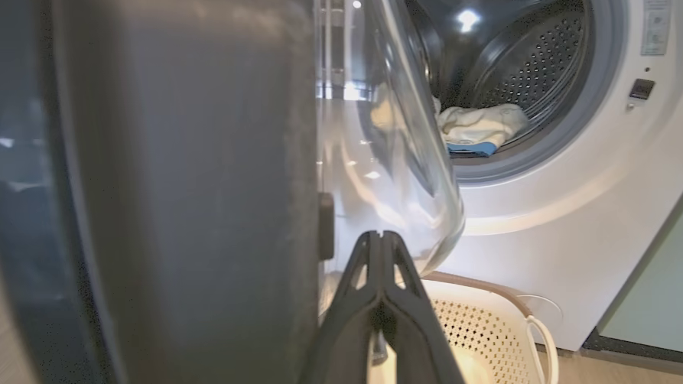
what is distance between the point at [577, 158] and the point at [615, 66]
Measure in meters. Format: JSON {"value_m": 0.121}
I'd like to know the distance between the point at [525, 180] and the point at [495, 141]. Measure in meters. Format: JSON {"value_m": 0.081}
Verify: the point at [525, 180] has smaller depth from the camera than the point at [642, 95]. Format: JSON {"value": false}
Please estimate how far the point at [642, 95] lies from the point at [473, 319]. Measure in meters. Format: JSON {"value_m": 0.418}
Under 0.9 meters from the camera, the point at [544, 168]? Format: JSON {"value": true}
What distance separates the point at [495, 141] from the camera? Measure in meters. Format: JSON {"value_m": 0.543}
Could you estimate how far the point at [473, 319] is from the camera? Measure in meters. Format: JSON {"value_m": 0.617}
How far into the scene is the point at [615, 66], counting from the camera? Measure in meters. Format: JSON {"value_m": 0.385}
